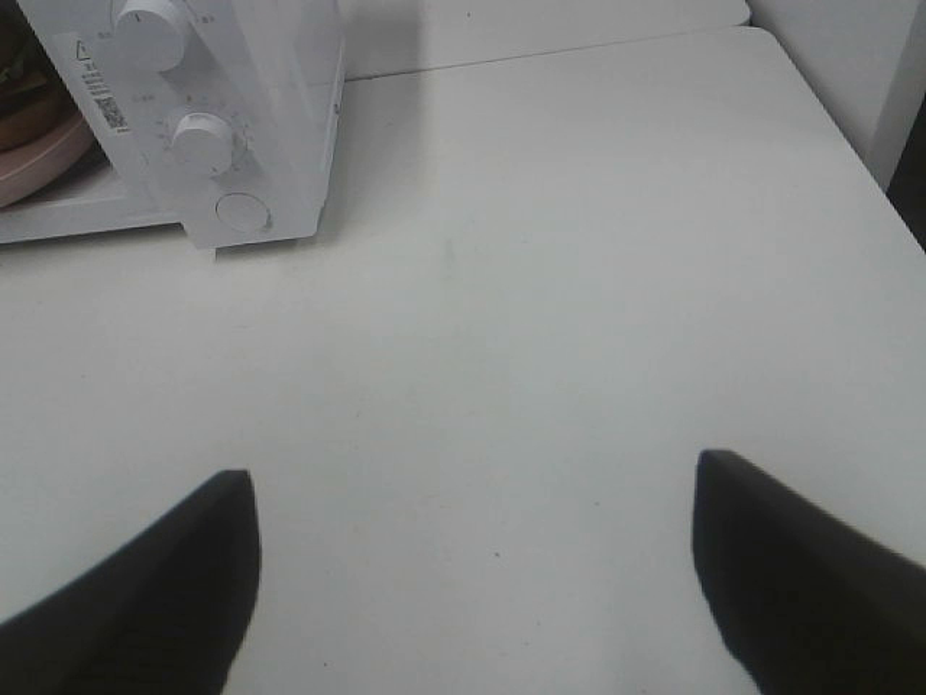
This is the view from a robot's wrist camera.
- remaining fingertip advance to the microwave at 207,100?
- 37.7 cm
- Move the jaws to point at the microwave at 207,100: how far each way?
- 15.4 cm to the left, 4.4 cm up
